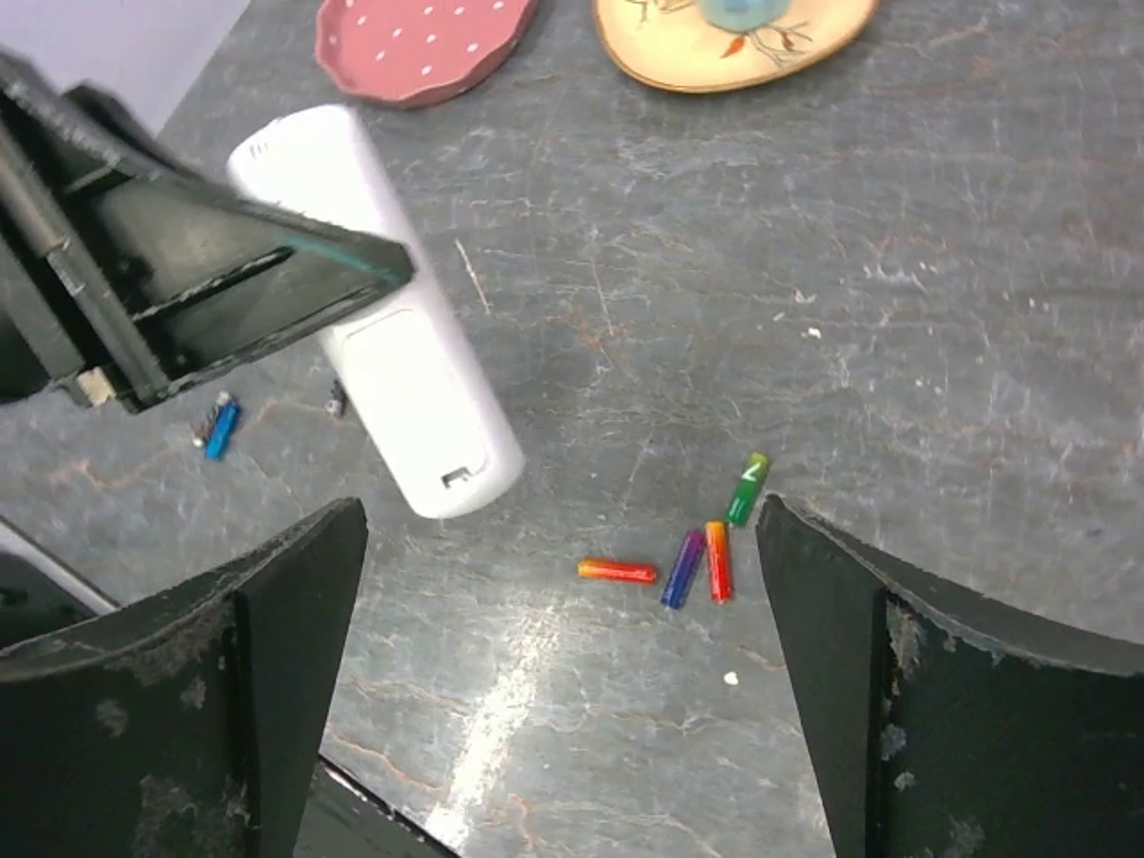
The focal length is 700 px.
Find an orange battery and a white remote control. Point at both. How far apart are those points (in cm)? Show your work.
Orange battery: pixel (717, 531), depth: about 38.3 cm
White remote control: pixel (403, 358), depth: about 23.2 cm
Offset in the image plane: about 15.8 cm
Depth offset = 38.3 - 23.2 = 15.1 cm
Total distance = sqrt(offset in the image plane^2 + depth offset^2) = sqrt(15.8^2 + 15.1^2) = 21.9 cm
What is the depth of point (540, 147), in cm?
51.2
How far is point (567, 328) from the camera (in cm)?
45.8
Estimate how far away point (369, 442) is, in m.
0.468
